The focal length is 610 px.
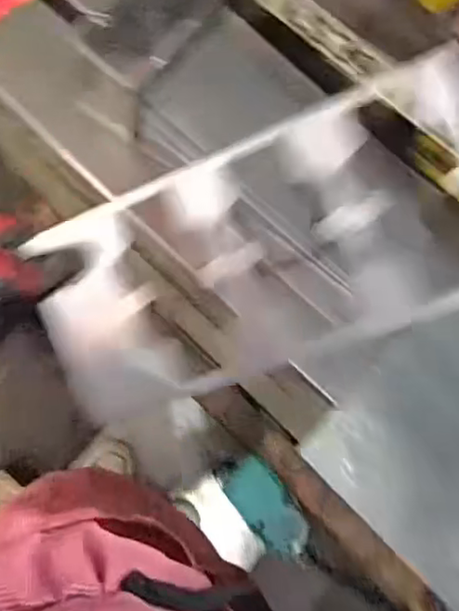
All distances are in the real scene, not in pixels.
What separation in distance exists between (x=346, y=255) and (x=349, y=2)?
302mm

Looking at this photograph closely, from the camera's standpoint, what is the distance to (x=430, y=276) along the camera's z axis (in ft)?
1.123

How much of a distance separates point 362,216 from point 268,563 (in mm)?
1121

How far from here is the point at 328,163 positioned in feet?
1.052

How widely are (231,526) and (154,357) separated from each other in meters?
1.056

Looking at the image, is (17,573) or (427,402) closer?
(17,573)

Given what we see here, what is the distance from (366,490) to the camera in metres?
0.597

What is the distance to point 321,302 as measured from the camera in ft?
1.130

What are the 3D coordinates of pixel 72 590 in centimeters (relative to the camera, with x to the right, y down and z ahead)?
(-10.7, 18.5, 43.6)

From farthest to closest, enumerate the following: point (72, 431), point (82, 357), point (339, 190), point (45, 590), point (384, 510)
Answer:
point (72, 431) → point (384, 510) → point (45, 590) → point (82, 357) → point (339, 190)

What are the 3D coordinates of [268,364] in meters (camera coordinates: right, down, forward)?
(0.020, 0.030, 0.362)

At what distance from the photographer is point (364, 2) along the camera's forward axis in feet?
1.690

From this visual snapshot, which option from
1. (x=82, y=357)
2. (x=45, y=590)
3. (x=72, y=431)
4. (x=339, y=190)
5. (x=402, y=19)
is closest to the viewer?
(x=339, y=190)

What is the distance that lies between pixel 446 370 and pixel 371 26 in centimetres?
31.2

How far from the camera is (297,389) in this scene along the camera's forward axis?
0.600 metres

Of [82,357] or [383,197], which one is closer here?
[383,197]

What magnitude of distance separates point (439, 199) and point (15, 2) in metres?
0.504

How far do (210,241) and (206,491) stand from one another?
3.594 ft

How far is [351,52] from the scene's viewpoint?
20.31 inches

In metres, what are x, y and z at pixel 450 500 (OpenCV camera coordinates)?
(0.185, 0.160, 0.603)

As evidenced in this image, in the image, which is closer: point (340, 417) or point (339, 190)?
point (339, 190)

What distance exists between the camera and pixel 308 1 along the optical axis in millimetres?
500

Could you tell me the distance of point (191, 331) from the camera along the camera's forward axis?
1.177 feet
